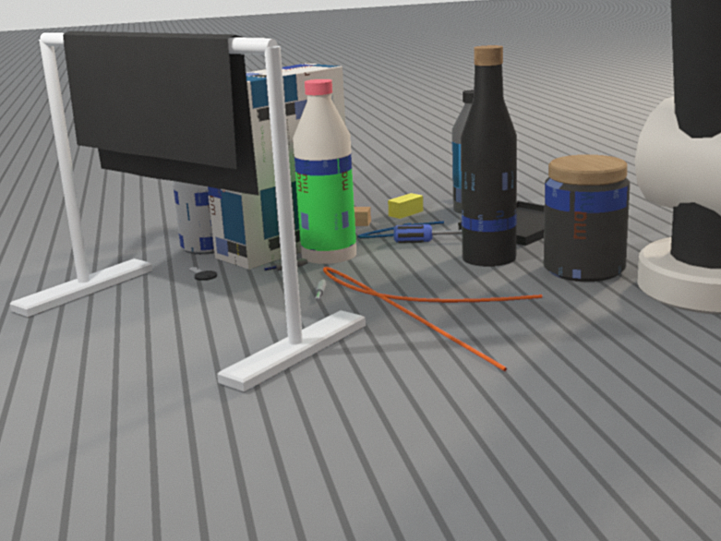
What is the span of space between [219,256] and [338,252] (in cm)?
14.2

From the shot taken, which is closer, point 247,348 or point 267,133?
point 247,348

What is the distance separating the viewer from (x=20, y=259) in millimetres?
1110

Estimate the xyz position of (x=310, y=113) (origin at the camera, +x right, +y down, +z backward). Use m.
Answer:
(-0.054, -0.171, -1.000)

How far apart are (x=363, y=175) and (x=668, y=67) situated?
1309 millimetres

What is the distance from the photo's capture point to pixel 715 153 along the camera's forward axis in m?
0.814

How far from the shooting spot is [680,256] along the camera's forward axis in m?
0.883

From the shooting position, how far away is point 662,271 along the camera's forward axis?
869mm

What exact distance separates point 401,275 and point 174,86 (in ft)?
1.076

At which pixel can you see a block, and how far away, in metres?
(405, 206), 1.198 metres

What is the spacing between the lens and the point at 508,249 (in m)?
1.003

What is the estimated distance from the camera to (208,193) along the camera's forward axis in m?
1.068

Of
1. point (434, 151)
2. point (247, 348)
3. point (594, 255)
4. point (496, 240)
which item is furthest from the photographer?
point (434, 151)

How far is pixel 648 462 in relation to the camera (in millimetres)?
617

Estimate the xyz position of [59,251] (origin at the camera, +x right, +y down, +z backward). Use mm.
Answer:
(-370, -23, -1134)

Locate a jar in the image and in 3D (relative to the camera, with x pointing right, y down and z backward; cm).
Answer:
(586,217), at (22.5, -5.3, -91.6)

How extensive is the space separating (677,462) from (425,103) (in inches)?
59.68

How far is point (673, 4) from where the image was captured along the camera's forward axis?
0.808m

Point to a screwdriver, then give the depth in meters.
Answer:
(418, 234), 1.084 meters
